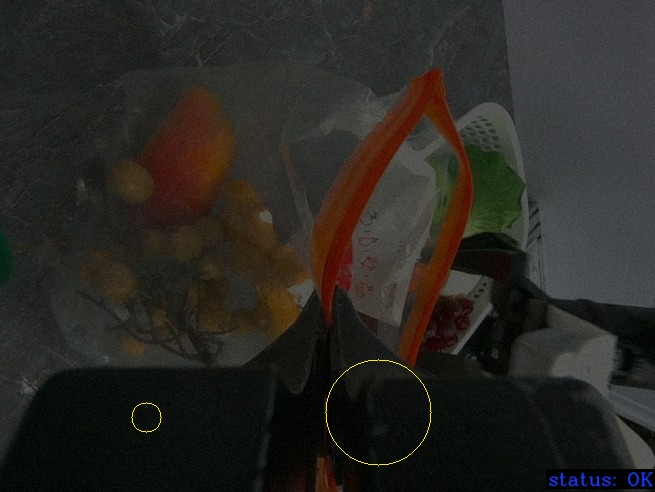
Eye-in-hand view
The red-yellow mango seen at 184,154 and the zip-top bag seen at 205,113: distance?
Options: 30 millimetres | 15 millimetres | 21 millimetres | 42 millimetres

42 millimetres

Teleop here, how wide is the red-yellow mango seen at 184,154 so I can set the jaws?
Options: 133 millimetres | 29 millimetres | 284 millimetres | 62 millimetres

62 millimetres

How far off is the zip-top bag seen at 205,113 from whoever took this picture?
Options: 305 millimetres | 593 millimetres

305 millimetres

